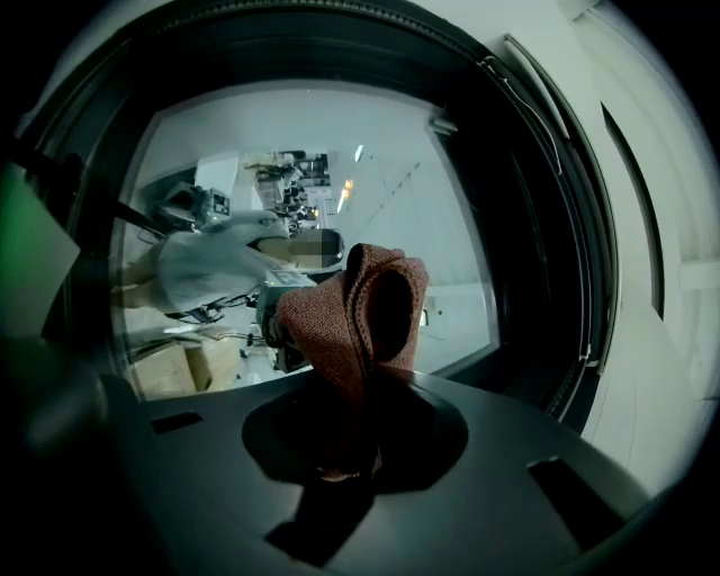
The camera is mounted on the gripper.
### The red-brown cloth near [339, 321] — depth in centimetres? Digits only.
9.2

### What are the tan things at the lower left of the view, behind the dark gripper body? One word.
boxes

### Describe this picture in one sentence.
A fisheye wrist view shows a bunched reddish-brown cloth at the gripper, with a dark frame around a sideways view of a room containing a person in a light top, equipment and cardboard boxes.

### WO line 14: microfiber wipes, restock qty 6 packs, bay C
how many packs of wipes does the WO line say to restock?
6 packs

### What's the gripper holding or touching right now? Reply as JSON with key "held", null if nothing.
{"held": "red-brown cloth"}

